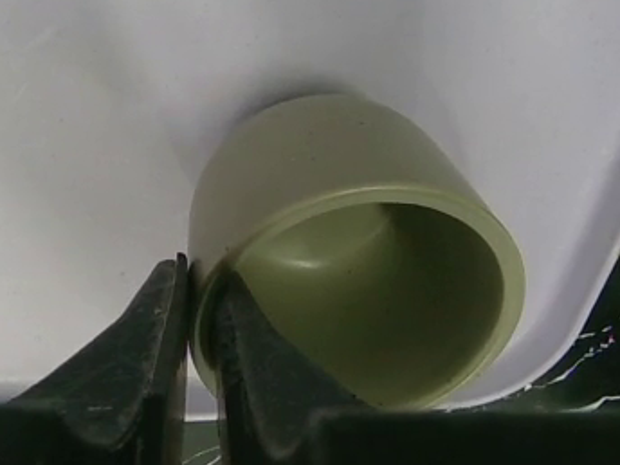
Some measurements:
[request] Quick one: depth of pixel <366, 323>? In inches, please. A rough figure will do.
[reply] The depth is 7 in.
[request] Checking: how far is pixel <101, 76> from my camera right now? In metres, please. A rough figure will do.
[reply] Estimated at 0.16 m.
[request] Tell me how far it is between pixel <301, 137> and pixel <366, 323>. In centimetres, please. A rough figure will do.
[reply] It's about 6 cm.
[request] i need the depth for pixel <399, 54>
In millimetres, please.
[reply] Roughly 176 mm from the viewpoint.
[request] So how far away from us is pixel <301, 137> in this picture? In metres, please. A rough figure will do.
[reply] That's 0.14 m.
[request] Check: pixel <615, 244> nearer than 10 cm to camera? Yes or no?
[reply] No.
